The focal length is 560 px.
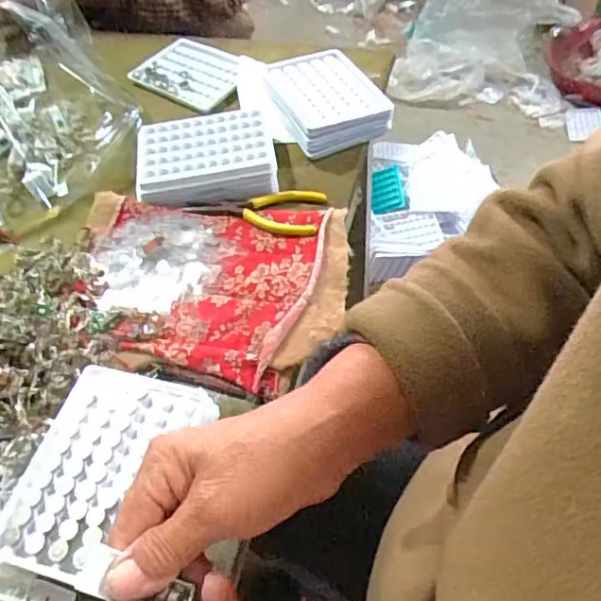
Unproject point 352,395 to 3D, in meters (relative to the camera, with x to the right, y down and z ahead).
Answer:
(0.024, 0.045, 0.265)

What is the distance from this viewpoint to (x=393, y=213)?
39.48 inches

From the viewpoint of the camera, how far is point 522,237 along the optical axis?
305mm

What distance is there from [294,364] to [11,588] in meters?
0.221

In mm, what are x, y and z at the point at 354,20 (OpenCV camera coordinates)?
(208, -1072, 2161)

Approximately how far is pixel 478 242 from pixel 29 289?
33.6 centimetres

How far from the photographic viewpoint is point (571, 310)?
29.7cm

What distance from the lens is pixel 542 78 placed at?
1721 mm

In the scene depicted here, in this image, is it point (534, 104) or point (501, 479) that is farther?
point (534, 104)

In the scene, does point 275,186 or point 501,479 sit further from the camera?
point 275,186

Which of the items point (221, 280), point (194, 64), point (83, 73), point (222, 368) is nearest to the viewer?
point (222, 368)

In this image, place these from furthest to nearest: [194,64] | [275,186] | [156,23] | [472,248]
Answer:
[156,23]
[194,64]
[275,186]
[472,248]

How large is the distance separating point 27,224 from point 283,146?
0.847 ft

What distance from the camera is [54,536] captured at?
33.0cm

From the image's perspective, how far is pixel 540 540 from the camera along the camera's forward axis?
0.191m

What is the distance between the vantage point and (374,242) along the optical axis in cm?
93.2

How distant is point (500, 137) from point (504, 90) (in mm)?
205

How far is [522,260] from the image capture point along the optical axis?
29.9cm

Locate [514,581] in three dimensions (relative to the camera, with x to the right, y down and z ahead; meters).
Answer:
(0.074, 0.097, 0.195)

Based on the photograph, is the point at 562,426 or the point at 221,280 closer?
the point at 562,426

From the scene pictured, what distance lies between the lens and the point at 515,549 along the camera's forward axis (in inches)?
7.77

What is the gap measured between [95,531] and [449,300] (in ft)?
0.787

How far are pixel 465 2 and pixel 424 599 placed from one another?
1893mm
